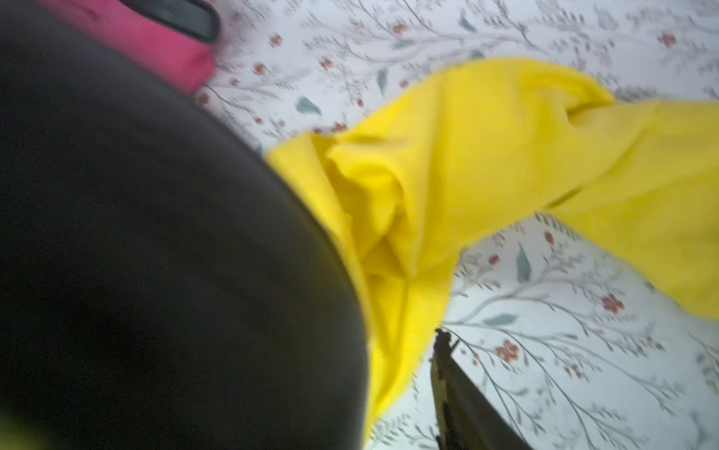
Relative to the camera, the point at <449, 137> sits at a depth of 196 mm.
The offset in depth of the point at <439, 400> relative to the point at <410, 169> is -105 mm.
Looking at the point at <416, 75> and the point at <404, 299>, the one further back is the point at <416, 75>.
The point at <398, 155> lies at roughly 181 mm from the camera.
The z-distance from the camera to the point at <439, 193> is 194 mm.
